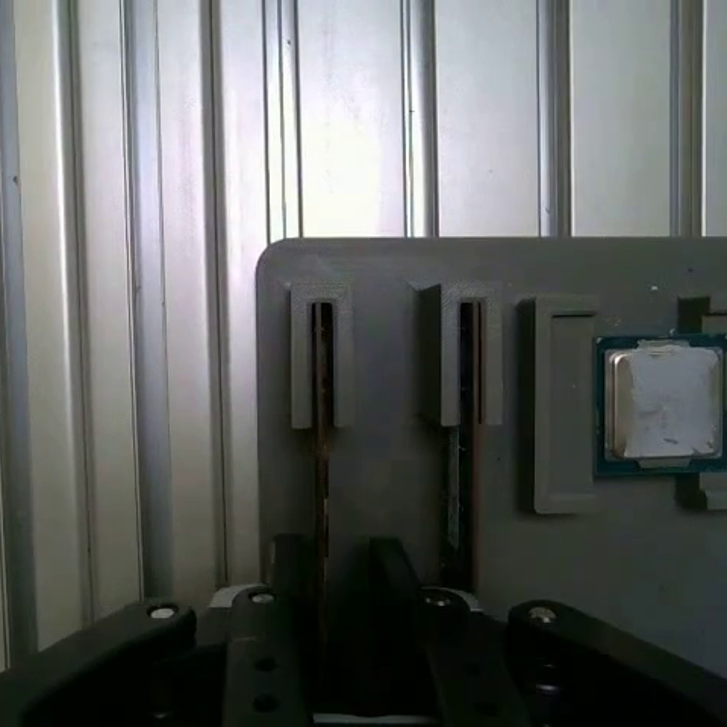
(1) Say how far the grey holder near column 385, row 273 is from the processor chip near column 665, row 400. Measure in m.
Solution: That's roughly 0.081 metres.
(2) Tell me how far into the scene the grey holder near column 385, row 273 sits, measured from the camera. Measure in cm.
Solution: Estimated at 16.3 centimetres.
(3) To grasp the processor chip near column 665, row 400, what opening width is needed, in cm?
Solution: Close to 3.4 centimetres.
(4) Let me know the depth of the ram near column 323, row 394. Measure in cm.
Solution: Around 14.4 centimetres.
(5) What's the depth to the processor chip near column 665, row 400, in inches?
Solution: Maybe 6.1 inches.
